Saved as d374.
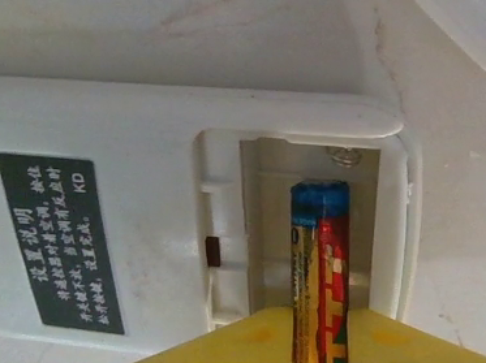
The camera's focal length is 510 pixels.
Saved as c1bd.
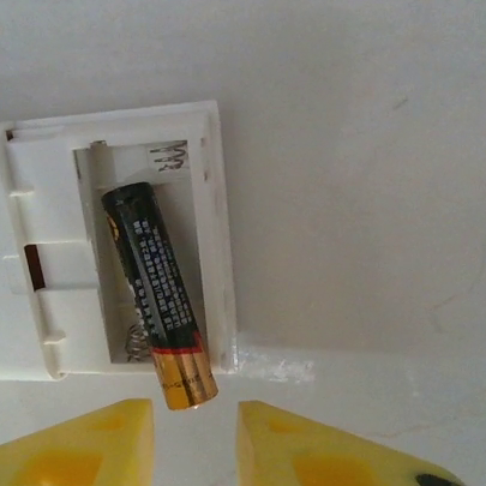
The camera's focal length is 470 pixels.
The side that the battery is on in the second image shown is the left.
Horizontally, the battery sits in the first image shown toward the right.
